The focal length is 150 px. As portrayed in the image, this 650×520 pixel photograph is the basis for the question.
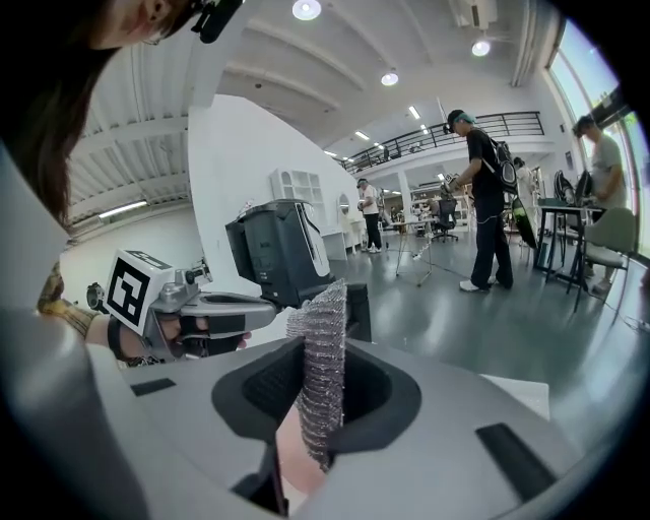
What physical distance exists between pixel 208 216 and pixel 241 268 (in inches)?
25.29

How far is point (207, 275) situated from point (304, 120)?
21.779 feet

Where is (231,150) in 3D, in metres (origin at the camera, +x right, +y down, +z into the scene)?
(-1.366, -1.660, 1.790)

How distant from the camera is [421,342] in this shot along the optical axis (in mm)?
770

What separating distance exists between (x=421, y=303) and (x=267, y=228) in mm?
1442

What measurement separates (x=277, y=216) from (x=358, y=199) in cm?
340.3

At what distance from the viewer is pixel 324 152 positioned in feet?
10.55

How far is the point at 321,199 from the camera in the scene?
2906 mm

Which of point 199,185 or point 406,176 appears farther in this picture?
point 406,176

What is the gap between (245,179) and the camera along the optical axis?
2022 mm

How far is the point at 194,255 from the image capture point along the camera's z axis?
3.23 m

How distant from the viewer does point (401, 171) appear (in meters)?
4.46

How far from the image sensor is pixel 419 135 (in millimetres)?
3999

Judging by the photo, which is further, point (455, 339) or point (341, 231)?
point (341, 231)

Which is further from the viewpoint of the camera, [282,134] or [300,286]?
[282,134]

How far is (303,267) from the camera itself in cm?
135.2

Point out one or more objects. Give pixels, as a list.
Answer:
- pink plate (296,460)
- scrubber (323,371)

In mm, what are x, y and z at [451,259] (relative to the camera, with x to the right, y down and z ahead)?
(1920, -30, 1879)
